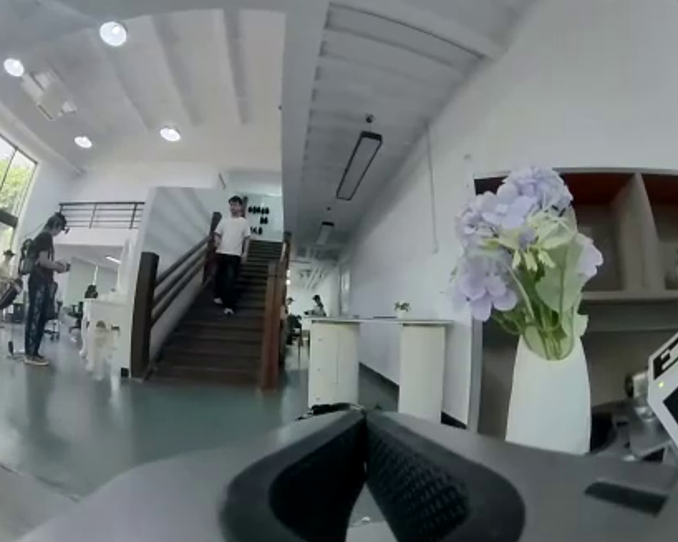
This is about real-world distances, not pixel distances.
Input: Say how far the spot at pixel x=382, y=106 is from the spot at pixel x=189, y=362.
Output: about 2.97 meters
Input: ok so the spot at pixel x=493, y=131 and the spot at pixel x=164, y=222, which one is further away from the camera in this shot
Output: the spot at pixel x=164, y=222
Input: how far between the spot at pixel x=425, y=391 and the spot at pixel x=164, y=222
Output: about 2.97 meters
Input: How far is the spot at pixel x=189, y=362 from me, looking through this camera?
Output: about 2.30 meters
